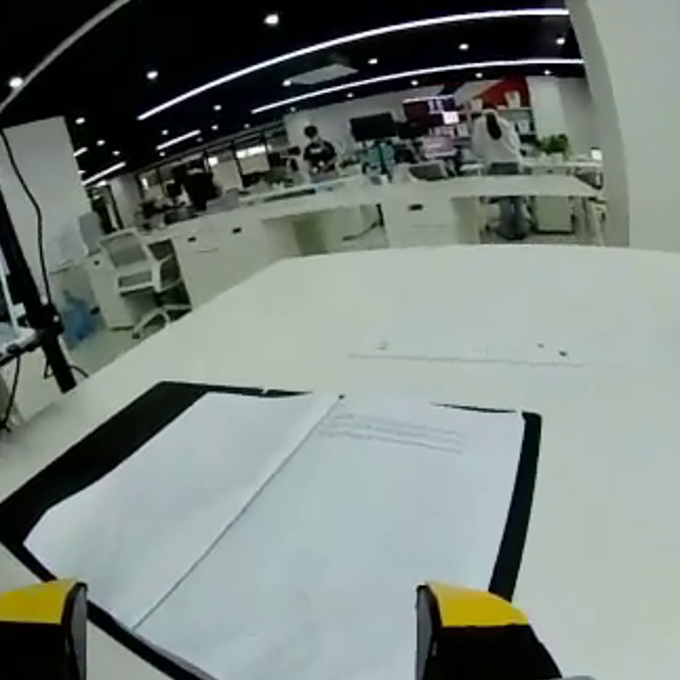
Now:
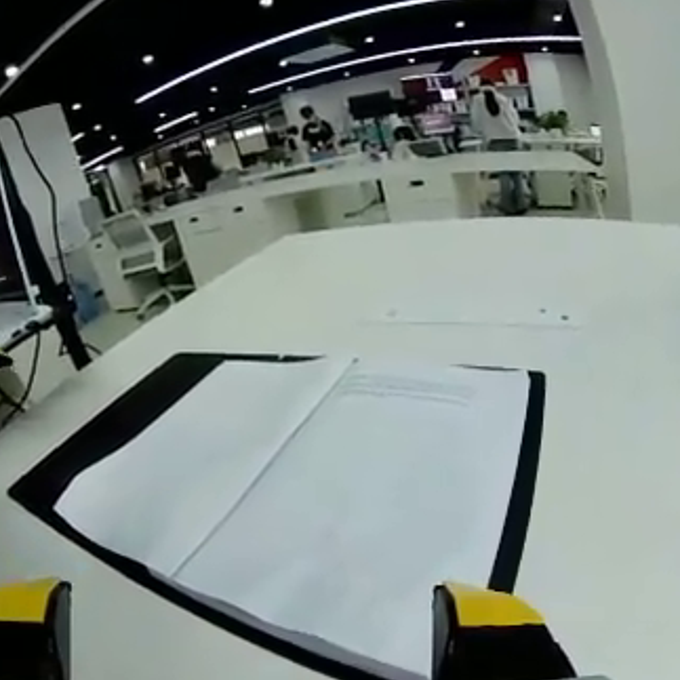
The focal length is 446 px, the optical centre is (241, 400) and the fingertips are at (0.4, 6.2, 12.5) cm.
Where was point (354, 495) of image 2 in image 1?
[332, 548]
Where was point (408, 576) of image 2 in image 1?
[385, 638]
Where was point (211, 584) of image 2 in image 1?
[176, 642]
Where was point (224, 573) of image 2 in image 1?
[191, 629]
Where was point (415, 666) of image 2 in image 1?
out of view
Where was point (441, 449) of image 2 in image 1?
[426, 497]
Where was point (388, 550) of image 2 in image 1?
[365, 607]
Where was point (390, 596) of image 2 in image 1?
[367, 664]
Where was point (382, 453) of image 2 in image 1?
[363, 501]
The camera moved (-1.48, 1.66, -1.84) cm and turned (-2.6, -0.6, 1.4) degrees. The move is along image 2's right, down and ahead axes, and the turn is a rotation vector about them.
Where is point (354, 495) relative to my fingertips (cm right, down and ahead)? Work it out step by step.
Same point in image 1: (332, 548)
Lens distortion: too large to triangulate
Depth by eye ≈ 29.7 cm
Right of the camera ≈ 7.8 cm
Down from the camera ≈ 6.6 cm
Offset = (right, down, depth) - fingertips = (7.8, 6.6, 29.7) - (0.4, 6.2, 12.5) = (7.4, 0.4, 17.2) cm
Between the fingers? no
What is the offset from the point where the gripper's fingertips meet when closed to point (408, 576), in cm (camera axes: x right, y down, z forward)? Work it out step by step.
Same point in image 1: (385, 638)
Lens distortion: too large to triangulate
Depth by eye ≈ 22.4 cm
Right of the camera ≈ 9.3 cm
Down from the camera ≈ 9.9 cm
Offset = (right, down, depth) - fingertips = (9.3, 9.9, 22.4) - (0.4, 6.2, 12.5) = (8.9, 3.7, 9.9) cm
Between the fingers? no
